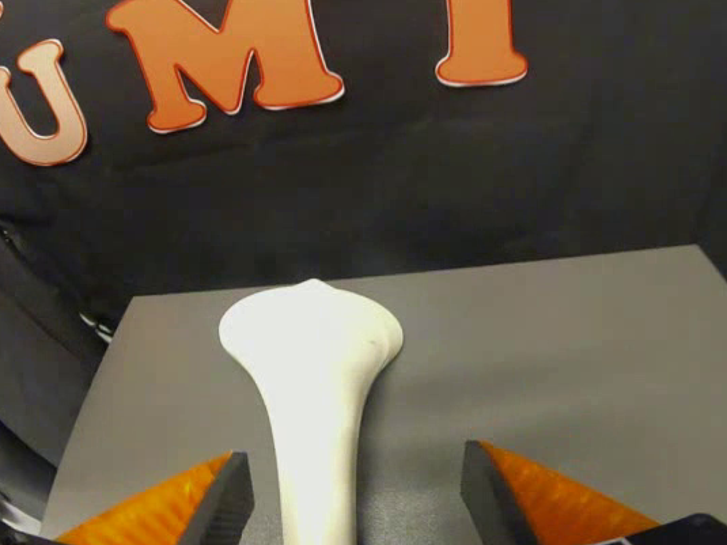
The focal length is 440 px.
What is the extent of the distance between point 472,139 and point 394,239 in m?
0.329

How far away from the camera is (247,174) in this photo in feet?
3.001

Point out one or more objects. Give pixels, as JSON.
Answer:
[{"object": "grey table", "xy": [627, 373]}]

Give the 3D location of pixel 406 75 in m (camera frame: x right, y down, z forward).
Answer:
(0.084, -0.428, 0.750)

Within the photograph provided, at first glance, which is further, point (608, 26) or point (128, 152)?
point (128, 152)

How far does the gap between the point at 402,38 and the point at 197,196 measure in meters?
0.603

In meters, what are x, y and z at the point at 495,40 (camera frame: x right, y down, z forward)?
(0.251, -0.500, 0.685)

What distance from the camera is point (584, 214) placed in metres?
0.949

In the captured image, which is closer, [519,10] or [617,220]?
[519,10]

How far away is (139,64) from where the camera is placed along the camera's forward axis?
2.288 ft

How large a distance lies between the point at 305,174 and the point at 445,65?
1.293ft

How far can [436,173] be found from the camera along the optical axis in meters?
0.909

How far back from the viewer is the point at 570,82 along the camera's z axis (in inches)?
28.74

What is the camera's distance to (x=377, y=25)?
67.5 centimetres

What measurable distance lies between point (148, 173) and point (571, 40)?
97.1 centimetres

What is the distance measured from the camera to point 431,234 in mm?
1019

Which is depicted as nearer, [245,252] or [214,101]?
[214,101]

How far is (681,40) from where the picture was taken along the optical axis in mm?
593
